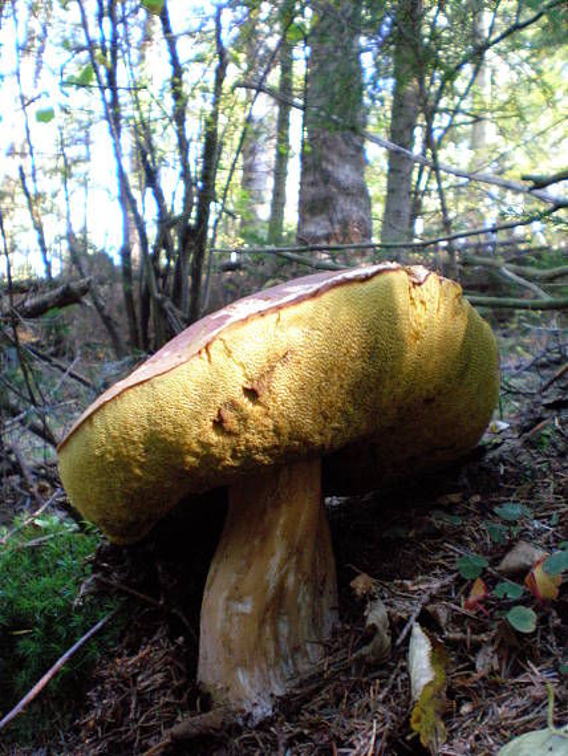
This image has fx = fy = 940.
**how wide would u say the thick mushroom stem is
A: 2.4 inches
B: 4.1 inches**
A

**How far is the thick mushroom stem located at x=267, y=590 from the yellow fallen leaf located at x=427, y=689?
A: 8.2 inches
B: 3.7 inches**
B

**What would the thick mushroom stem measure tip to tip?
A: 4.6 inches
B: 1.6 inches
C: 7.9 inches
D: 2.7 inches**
A

